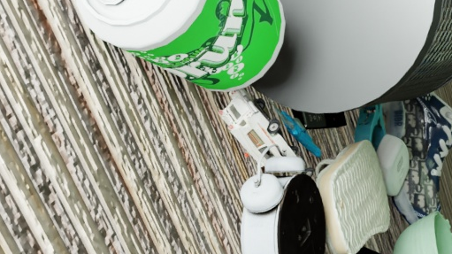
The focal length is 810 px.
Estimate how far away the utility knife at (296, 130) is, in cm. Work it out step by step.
Edges: (278, 108), (318, 158)
Real size parallel to the image plane ≈ 5.7 cm
Size in the image = √((318 − 278)² + (158 − 108)²) = 64 px
Distance = focal length × real size / size in the image = 810 × 5.7 / 64 = 72.1 cm
